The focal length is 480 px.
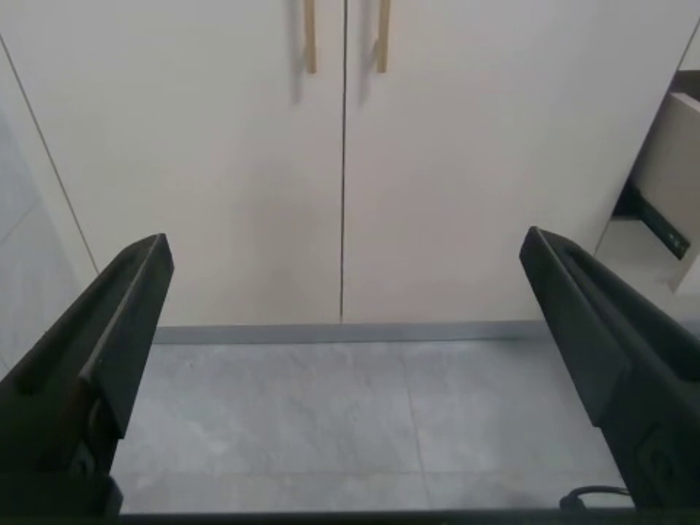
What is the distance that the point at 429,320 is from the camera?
0.903 metres

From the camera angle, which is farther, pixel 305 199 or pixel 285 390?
pixel 285 390

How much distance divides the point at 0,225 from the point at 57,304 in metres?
0.172

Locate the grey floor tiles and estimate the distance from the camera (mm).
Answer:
(330, 423), 857 mm

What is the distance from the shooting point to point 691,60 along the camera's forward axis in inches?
24.38

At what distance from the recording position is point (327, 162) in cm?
66.1

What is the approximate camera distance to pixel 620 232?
79.4 cm

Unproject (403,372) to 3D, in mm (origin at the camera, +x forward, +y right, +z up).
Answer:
(944, 103, -217)

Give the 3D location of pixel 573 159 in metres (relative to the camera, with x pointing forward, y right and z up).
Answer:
(0.694, 0.315, 0.146)

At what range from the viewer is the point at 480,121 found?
641 millimetres

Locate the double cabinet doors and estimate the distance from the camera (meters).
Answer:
(344, 146), 0.649 meters

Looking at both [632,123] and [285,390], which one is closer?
[632,123]

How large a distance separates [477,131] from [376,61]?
171 millimetres

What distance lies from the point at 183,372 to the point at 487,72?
0.746 m

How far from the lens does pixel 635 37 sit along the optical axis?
1.933 feet

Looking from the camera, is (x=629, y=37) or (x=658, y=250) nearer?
(x=629, y=37)

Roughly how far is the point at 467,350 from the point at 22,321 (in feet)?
2.585

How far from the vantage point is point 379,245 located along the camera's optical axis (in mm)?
772

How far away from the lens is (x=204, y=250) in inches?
29.16
